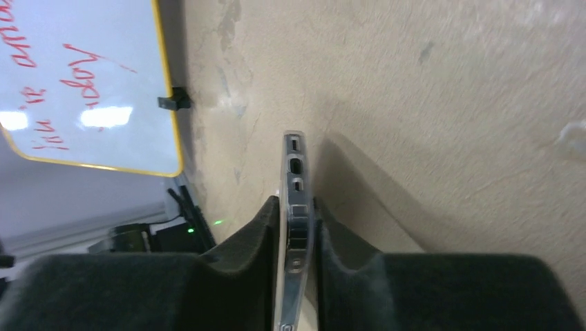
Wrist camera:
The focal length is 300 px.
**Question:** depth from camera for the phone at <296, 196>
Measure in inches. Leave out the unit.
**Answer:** 4.7

